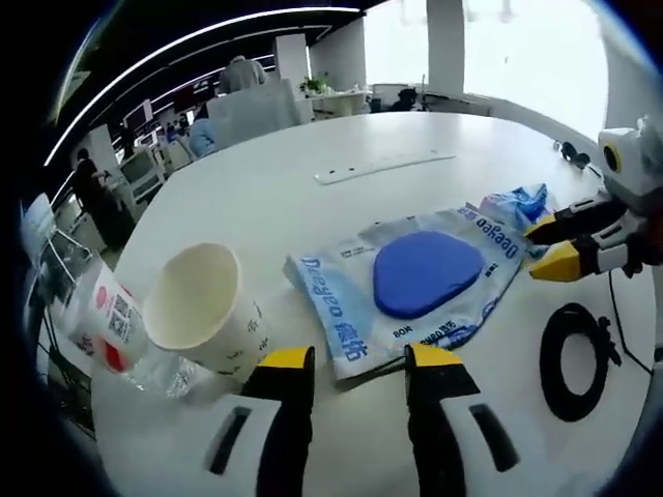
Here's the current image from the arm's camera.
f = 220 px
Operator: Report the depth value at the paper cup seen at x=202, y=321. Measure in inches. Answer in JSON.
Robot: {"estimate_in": 4.5}
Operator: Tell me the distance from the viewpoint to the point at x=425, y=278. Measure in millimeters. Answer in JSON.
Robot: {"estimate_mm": 168}
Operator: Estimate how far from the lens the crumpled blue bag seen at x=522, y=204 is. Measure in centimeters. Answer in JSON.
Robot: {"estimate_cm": 19.4}
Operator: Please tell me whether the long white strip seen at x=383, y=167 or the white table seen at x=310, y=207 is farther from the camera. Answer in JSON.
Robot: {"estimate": "long white strip"}
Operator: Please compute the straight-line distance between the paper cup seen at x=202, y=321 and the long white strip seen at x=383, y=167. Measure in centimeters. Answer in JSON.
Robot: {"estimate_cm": 34.8}
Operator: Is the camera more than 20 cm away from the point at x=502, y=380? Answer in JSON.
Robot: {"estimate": false}
